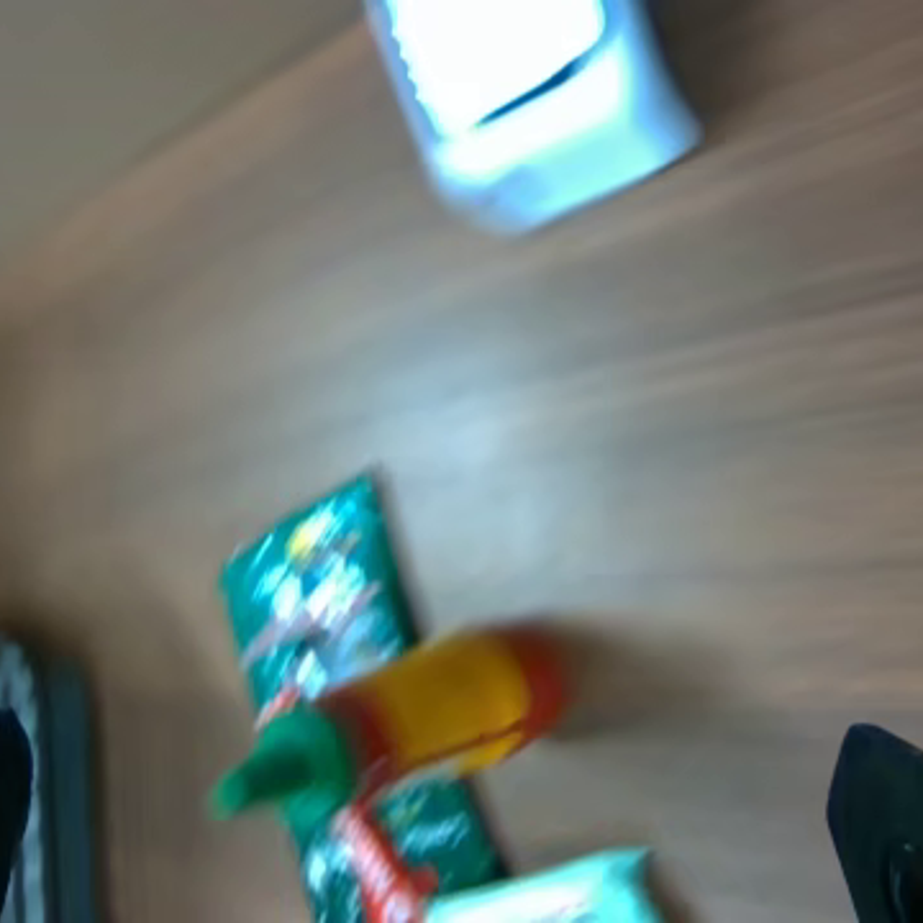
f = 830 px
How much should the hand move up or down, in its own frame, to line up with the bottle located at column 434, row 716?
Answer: 15.1 cm down
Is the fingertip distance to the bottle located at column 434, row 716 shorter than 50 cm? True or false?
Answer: true
